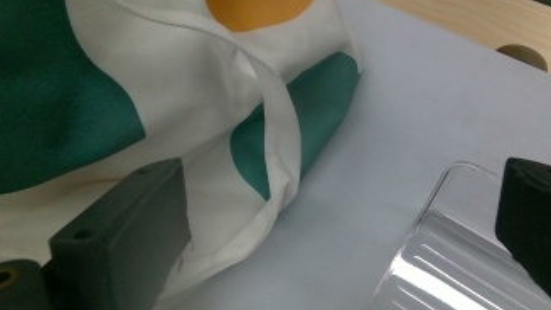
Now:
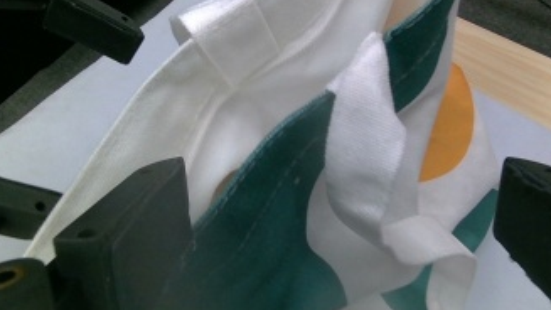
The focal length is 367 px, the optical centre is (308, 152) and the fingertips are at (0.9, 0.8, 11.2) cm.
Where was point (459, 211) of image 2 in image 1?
[288, 56]
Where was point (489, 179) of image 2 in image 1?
[332, 36]
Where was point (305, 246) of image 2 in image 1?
[84, 58]
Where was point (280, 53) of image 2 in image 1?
out of view
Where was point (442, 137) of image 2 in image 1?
out of view
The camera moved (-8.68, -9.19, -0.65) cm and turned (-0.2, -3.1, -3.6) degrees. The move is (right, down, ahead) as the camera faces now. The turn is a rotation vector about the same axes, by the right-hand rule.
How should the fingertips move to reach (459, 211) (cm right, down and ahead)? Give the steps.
Same point in image 1: (288, 56)
Lens distortion: small
With the camera's turn undone = (288, 56) rotated by (0.2, 3.1, 3.6) degrees = (314, 54)
Disparity in y = 54 - 211 = -157 px
Pixels from centre = 54 - 152 = -98 px
Depth = (focal length * move down - pixels from centre * move ahead) / disparity = (367 * (-9.19) - (-98) * (-0.65)) / (-157) = (-3372.73 - 63.7) / (-157) = -3436.43 / (-157) = 21.9 cm
Right of the camera = (x - centre x) * depth / focal length = (459 - 308) * 21.9 / 367 = 9.0 cm
Down from the camera = (y - centre y) * depth / focal length = (211 - 152) * 21.9 / 367 = 3.5 cm
Offset = (right, down, depth) - fingertips = (9.0, 3.5, 21.9) - (0.9, 0.8, 11.2) = (8.1, 2.7, 10.7) cm
Between the fingers? no
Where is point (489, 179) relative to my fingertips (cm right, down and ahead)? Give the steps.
Same point in image 1: (332, 36)
Lens distortion: small
With the camera's turn undone = (332, 36) rotated by (0.2, 3.1, 3.6) degrees = (359, 36)
Disparity in y = 36 - 179 = -143 px
Pixels from centre = 36 - 152 = -116 px
Depth = (focal length * move down - pixels from centre * move ahead) / disparity = (367 * (-9.19) - (-116) * (-0.65)) / (-143) = (-3372.73 - 75.4) / (-143) = -3448.13 / (-143) = 24.1 cm
Right of the camera = (x - centre x) * depth / focal length = (489 - 308) * 24.1 / 367 = 11.9 cm
Down from the camera = (y - centre y) * depth / focal length = (179 - 152) * 24.1 / 367 = 1.8 cm
Offset = (right, down, depth) - fingertips = (11.9, 1.8, 24.1) - (0.9, 0.8, 11.2) = (11.0, 1.0, 12.9) cm
Between the fingers? no
